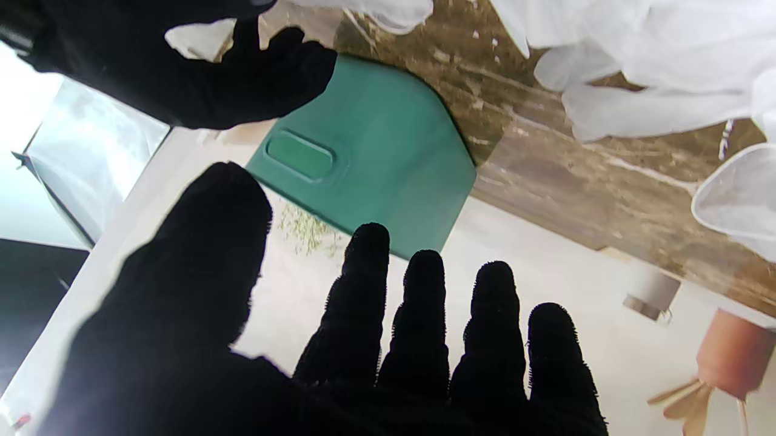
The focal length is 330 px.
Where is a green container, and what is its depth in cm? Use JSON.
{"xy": [362, 156], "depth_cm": 26.6}
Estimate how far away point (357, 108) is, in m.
0.280
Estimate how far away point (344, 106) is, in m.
0.285
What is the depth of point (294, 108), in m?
0.221
